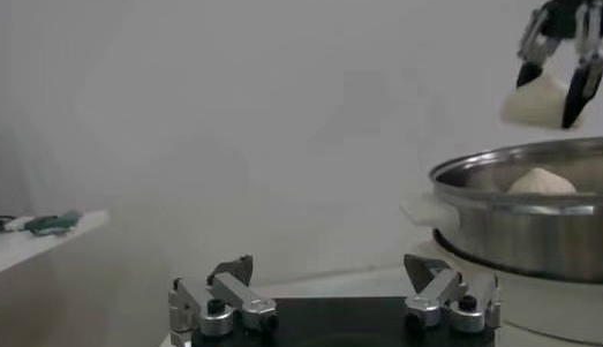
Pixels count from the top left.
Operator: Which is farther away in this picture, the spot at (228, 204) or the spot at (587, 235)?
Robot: The spot at (228, 204).
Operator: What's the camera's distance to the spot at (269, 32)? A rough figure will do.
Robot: 676 mm.
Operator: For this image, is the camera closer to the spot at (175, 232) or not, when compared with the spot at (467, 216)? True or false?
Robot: False.
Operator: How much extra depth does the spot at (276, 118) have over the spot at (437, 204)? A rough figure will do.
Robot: 309 mm.
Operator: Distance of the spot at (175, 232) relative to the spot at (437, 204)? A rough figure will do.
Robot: 540 mm.
